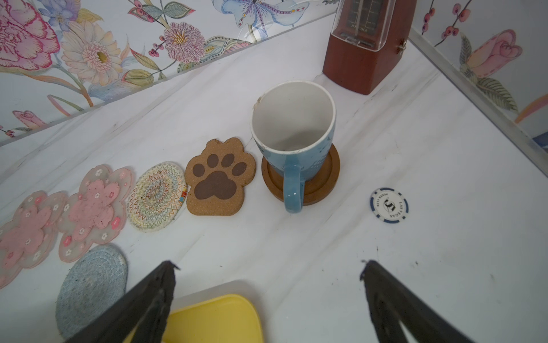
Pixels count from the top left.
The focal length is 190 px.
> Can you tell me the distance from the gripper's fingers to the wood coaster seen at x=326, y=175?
roughly 0.183 metres
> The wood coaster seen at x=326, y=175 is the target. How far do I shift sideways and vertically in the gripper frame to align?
right by 0.082 metres; down by 0.042 metres
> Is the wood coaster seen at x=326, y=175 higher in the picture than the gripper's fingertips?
yes
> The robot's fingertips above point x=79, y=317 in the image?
yes
